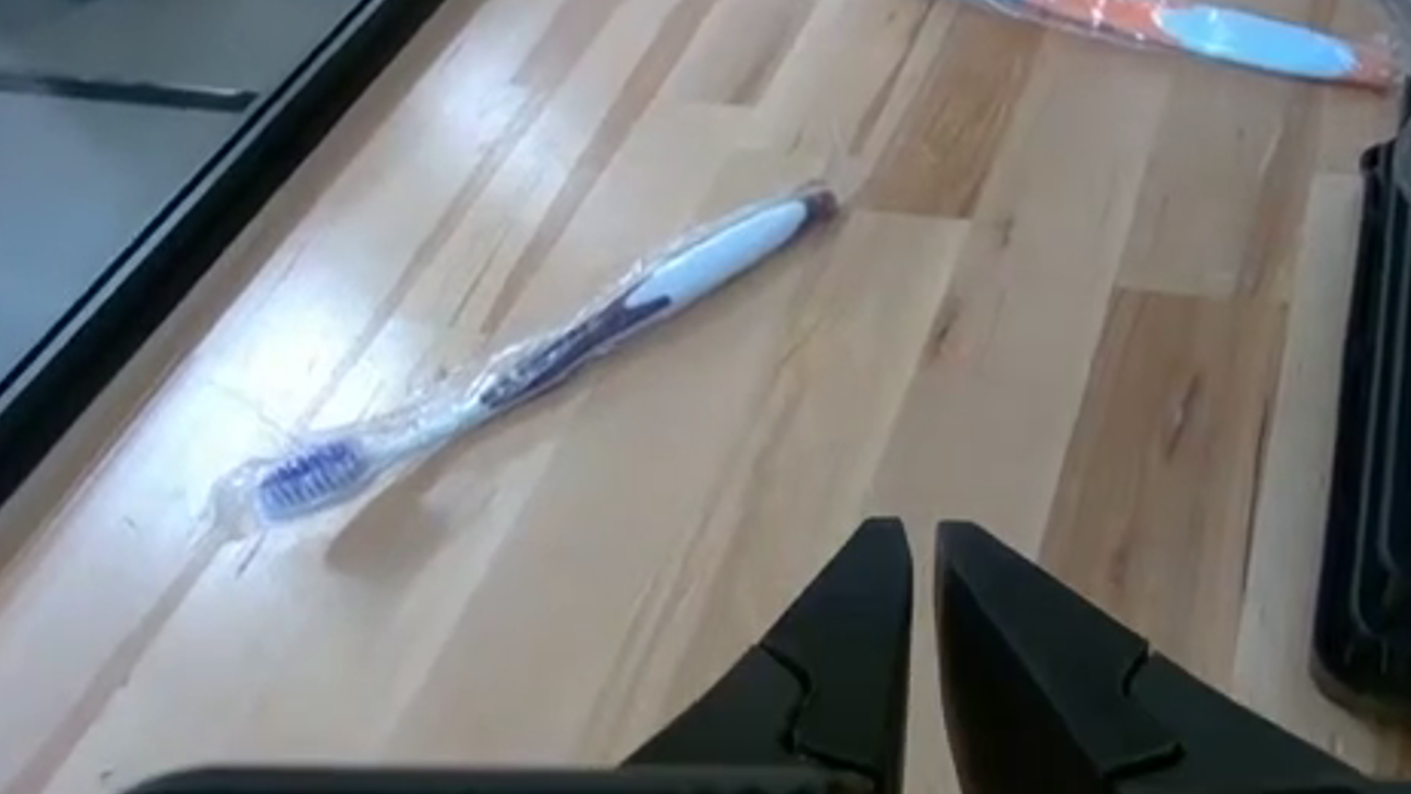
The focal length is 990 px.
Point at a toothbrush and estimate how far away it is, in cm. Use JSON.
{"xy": [328, 471], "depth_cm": 27.0}
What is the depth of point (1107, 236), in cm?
27.8
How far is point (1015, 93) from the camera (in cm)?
32.2
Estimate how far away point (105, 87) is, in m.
2.414
